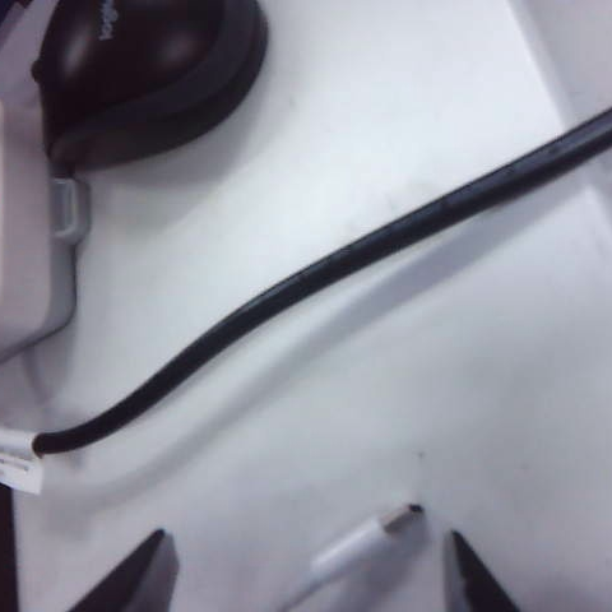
Input: Plotting raw top-origin pixel (x, y) centers on a standard y-up chart, which point sits nearer the chart's top, the mouse or the charger block @ 23,219?
Output: the charger block
Input: If the items were listed from top to bottom as they appear in the image, would the charger block @ 23,219 come after the mouse?
Output: yes
Input: After rotating the image a quarter turn to the left, would the charger block @ 23,219 sit below or above the mouse?
Output: below
Input: After turning this image a quarter turn counterclockwise, is the mouse above or below the charger block @ 23,219?
Output: above
